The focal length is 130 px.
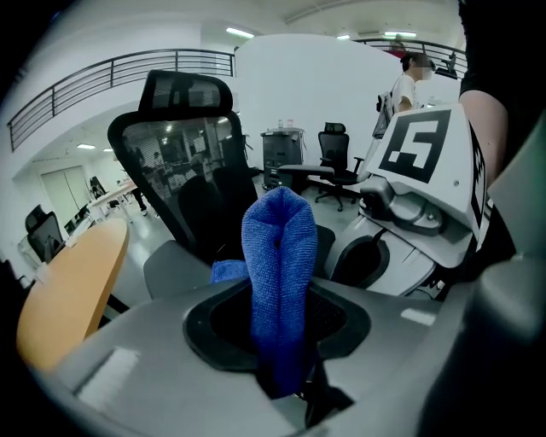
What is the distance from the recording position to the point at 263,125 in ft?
8.337

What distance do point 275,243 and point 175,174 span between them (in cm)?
43.8

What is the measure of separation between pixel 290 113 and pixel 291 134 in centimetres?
84.4

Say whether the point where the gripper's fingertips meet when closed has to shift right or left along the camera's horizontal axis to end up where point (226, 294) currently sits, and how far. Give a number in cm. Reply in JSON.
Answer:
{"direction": "left", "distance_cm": 3.7}

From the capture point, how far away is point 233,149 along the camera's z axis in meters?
0.518

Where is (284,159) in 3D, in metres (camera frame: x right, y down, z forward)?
(0.137, -0.815, 1.802)

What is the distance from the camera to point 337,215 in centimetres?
160.5

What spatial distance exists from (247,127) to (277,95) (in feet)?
3.794

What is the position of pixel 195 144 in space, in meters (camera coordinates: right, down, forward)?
(-0.284, -0.251, 0.385)

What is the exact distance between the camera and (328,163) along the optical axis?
1.753 meters

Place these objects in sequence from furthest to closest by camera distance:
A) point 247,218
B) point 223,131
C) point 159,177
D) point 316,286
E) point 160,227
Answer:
point 160,227 > point 223,131 > point 159,177 > point 247,218 > point 316,286

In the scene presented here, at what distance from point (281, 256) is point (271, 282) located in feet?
0.060

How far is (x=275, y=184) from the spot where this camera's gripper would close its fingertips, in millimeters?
2054

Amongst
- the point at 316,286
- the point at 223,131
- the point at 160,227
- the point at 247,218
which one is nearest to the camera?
the point at 316,286

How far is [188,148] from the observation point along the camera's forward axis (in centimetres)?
36.8

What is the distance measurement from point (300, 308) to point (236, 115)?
0.703 metres

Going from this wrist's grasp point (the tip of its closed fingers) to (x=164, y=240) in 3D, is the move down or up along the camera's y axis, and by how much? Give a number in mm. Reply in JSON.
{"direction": "down", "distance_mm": 287}

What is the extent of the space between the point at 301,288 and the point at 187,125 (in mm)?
553

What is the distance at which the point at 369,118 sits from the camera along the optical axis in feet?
4.326

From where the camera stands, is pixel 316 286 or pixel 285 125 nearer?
pixel 316 286

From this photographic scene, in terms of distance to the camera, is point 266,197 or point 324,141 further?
point 324,141

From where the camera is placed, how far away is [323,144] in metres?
1.685

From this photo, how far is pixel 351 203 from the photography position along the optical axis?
1816 millimetres

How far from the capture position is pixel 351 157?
176.6 cm

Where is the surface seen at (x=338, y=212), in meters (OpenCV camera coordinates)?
(0.859, -0.022, 1.650)

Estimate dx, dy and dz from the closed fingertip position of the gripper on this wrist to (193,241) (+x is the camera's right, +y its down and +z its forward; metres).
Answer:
(-0.290, 0.038, 0.285)

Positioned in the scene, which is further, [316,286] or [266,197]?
[266,197]
